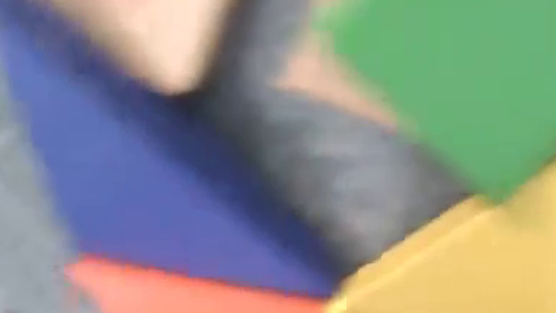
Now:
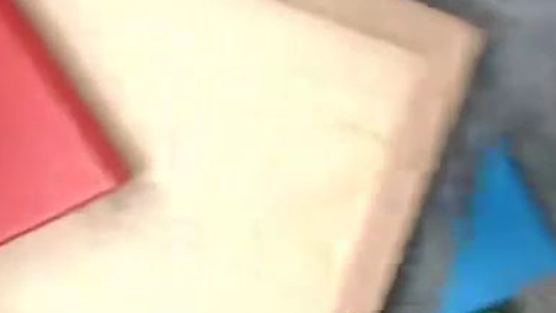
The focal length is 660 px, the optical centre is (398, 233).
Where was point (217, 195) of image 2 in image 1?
out of view
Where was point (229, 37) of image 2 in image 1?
out of view
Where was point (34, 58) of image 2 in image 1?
out of view
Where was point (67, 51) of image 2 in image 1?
out of view
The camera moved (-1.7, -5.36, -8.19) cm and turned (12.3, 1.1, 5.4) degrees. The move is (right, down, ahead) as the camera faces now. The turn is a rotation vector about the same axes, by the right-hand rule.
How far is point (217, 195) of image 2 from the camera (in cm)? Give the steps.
Match in image 1: out of view, so can't triangulate
Depth by eye ≈ 15.8 cm
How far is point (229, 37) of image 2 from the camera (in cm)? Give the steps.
Match in image 1: out of view, so can't triangulate
Depth by eye ≈ 14.4 cm
